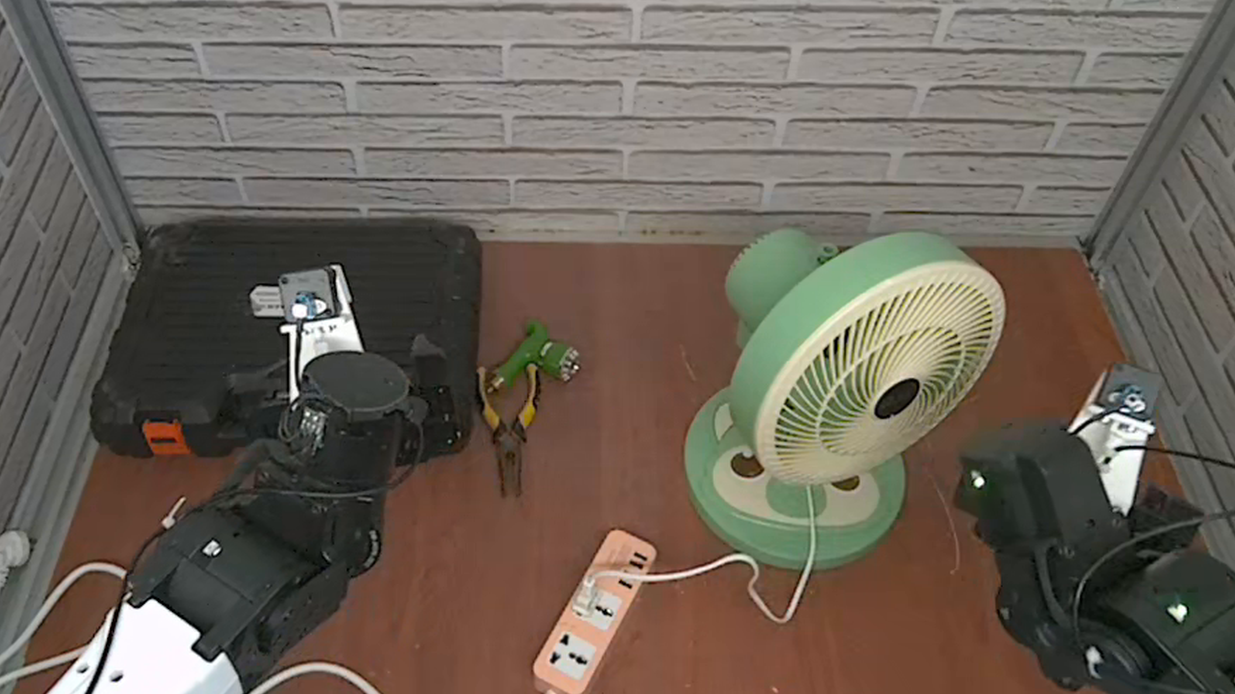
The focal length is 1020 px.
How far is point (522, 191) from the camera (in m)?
1.213
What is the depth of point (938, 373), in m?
0.821
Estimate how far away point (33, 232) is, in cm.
105.5
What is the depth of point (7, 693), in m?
0.892
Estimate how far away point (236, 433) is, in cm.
99.8
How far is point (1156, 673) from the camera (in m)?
0.496
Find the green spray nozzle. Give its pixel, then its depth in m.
(536, 346), 1.092 m
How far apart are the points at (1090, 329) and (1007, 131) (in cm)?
24.6
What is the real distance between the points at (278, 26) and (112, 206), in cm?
32.4
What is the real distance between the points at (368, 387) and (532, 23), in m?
0.614
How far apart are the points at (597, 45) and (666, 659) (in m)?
0.612
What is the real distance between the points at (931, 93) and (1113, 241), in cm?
32.8
